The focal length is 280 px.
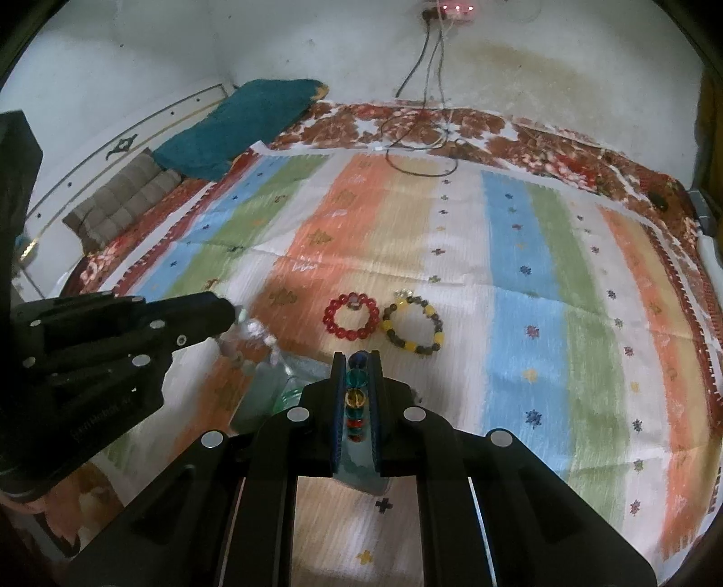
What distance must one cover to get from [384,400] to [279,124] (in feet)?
3.152

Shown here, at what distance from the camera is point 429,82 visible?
0.734 m

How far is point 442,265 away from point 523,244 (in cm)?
16.6

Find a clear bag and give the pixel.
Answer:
(271, 389)

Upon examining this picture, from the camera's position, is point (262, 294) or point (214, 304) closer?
point (214, 304)

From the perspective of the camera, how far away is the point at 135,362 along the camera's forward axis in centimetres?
6.5

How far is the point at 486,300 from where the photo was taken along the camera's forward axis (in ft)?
1.112

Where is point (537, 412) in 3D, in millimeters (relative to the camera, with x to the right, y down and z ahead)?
(193, 128, 239)

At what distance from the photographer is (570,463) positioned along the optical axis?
191 millimetres

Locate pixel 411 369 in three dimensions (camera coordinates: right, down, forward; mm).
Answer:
(56, 81, 295)

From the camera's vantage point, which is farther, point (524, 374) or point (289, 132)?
point (289, 132)

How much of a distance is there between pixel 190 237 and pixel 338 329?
393 millimetres

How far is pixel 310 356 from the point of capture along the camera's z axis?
0.311 meters

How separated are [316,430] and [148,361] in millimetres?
59

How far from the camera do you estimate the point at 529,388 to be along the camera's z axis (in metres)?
0.260

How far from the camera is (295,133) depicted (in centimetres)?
78.5

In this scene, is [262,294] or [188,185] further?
[188,185]

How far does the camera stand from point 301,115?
842 mm
